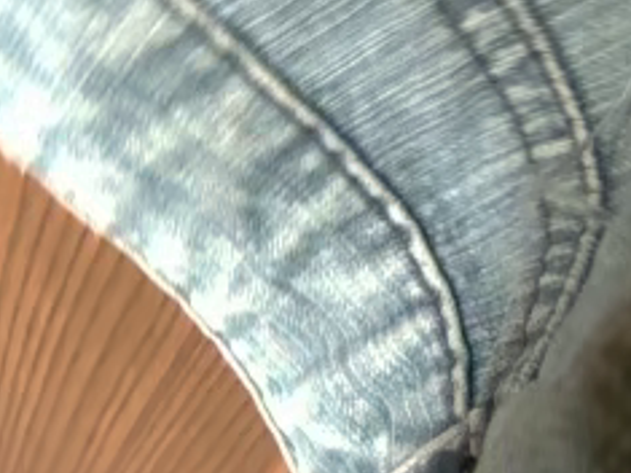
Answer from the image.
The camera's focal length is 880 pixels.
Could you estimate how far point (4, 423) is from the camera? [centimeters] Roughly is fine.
35
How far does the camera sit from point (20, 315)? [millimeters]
304
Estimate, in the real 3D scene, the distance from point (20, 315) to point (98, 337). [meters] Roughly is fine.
0.04
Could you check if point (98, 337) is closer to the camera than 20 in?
Yep.
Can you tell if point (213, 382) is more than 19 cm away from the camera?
Yep.
